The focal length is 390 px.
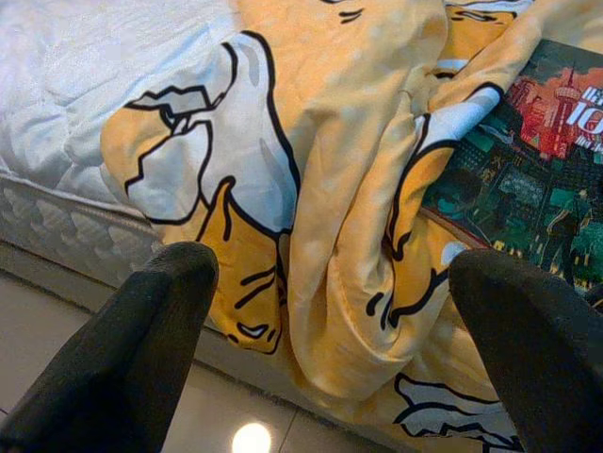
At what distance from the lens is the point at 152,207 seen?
36.0cm

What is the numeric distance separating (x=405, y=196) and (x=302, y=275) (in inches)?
3.90

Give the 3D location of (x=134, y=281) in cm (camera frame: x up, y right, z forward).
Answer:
(-1.1, -3.3, 7.5)

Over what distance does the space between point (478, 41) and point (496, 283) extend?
370 millimetres

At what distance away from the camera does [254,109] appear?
0.308 meters

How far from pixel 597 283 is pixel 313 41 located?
27.3 cm

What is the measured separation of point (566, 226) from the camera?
0.247 meters

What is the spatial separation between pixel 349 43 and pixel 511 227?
181mm

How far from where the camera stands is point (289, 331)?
344 millimetres

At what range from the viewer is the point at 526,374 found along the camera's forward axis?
0.072m

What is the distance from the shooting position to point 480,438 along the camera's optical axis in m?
0.342

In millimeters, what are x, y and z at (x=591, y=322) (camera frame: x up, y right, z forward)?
(-16, 48, 63)

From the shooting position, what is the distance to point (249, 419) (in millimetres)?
737

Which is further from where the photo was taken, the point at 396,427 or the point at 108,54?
the point at 108,54

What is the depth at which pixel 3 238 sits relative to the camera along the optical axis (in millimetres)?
693

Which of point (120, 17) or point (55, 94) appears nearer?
point (55, 94)

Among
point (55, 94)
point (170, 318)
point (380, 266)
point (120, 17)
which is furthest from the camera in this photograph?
point (120, 17)

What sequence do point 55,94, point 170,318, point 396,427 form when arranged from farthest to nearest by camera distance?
point 55,94, point 396,427, point 170,318

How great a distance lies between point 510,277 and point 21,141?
553 mm

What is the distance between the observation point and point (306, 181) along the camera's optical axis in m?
0.286

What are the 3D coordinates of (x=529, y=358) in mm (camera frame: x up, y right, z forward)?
(-25, 43, 71)

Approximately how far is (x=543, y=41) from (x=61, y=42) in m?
0.591

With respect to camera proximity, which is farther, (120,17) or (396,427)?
(120,17)
